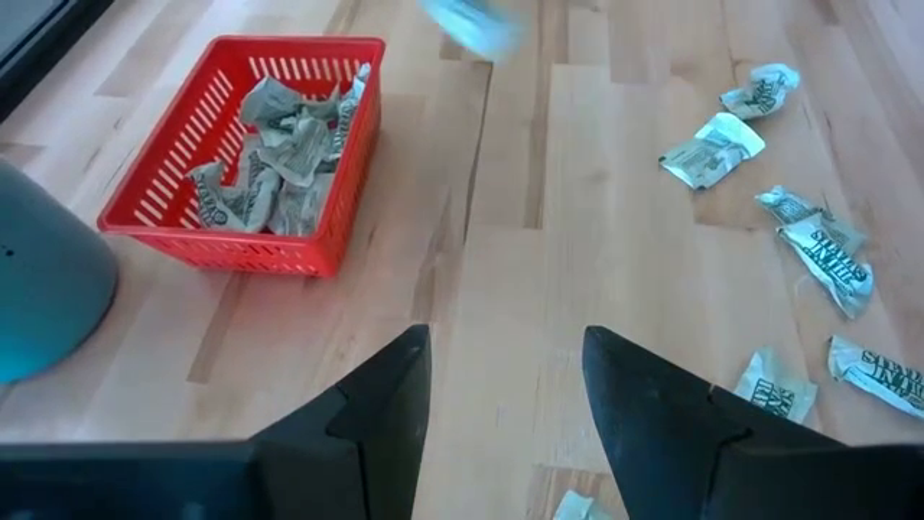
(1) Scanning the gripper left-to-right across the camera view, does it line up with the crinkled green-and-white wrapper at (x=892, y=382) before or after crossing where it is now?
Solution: after
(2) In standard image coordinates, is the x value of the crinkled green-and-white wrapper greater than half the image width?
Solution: yes
